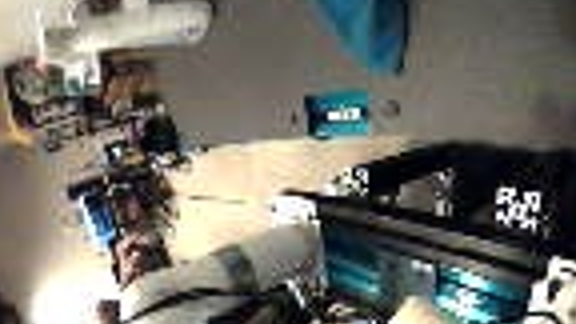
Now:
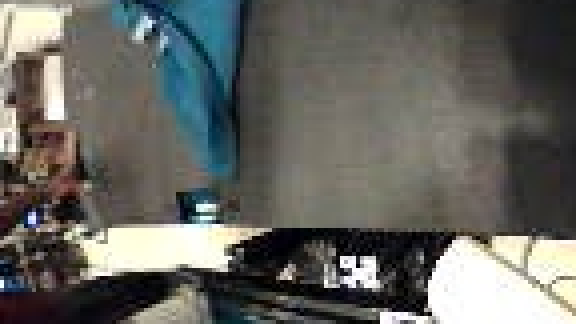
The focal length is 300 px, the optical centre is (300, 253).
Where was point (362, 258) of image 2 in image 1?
[523, 191]
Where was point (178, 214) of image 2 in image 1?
[303, 125]
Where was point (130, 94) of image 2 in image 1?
out of view
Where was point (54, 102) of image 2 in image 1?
[137, 28]
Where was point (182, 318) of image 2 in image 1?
[292, 245]
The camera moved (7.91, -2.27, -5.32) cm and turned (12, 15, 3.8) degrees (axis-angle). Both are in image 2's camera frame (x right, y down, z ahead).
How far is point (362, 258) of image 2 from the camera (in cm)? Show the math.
In image 1: (523, 191)
Lens distortion: too large to triangulate
Depth by eye ~ 39.7 cm
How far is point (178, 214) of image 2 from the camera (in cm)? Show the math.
In image 1: (303, 125)
Lens distortion: too large to triangulate
Depth by eye ~ 40.2 cm
